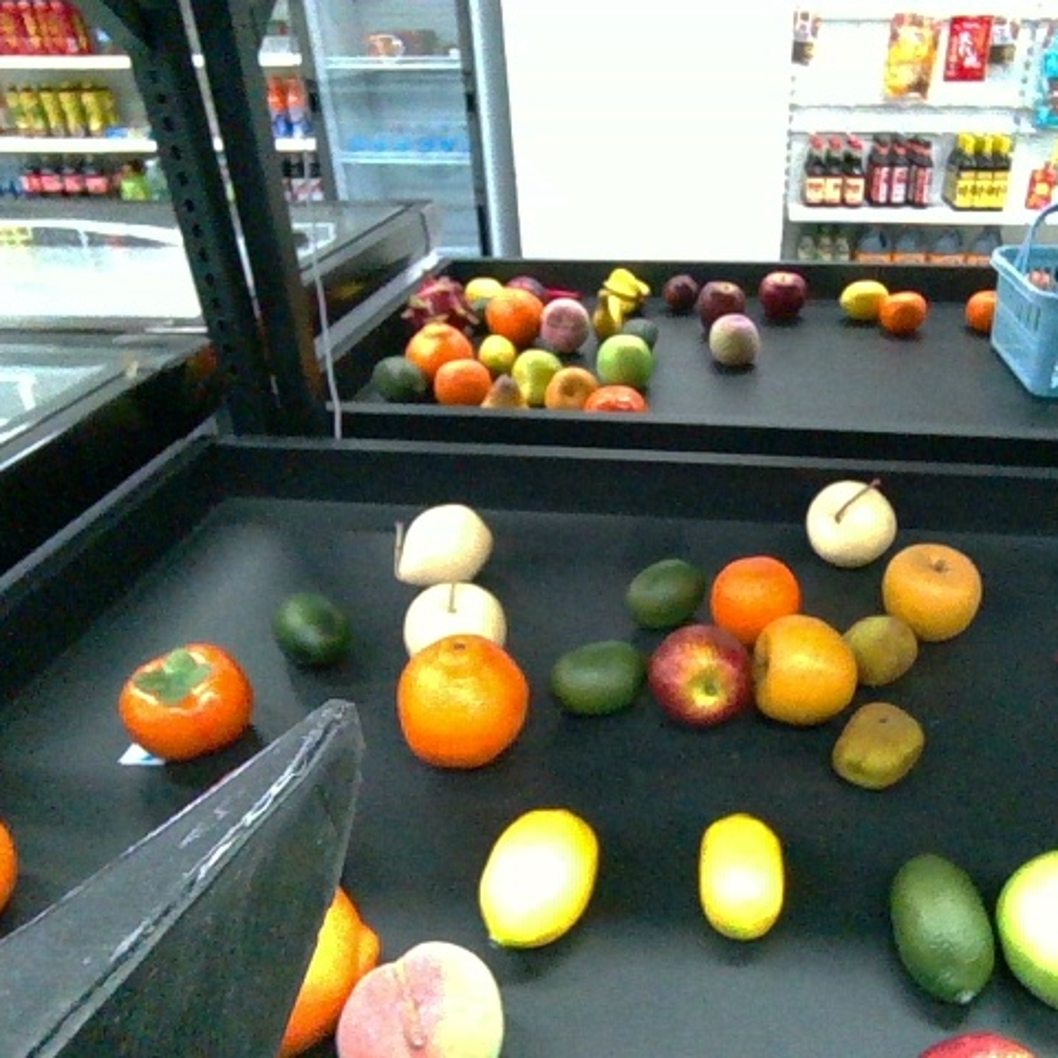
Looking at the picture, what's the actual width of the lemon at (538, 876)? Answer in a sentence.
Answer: The lemon at (538, 876) measures 7.1 cm across.
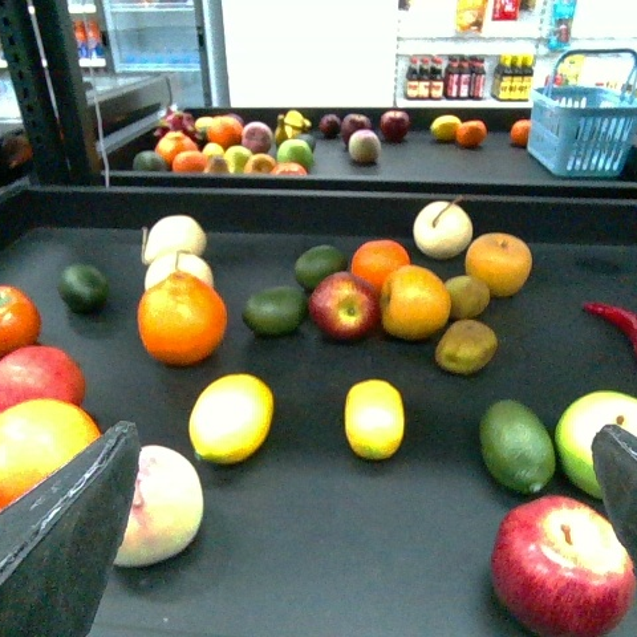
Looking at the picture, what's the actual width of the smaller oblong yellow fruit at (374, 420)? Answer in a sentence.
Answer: The smaller oblong yellow fruit at (374, 420) measures 5.7 cm across.
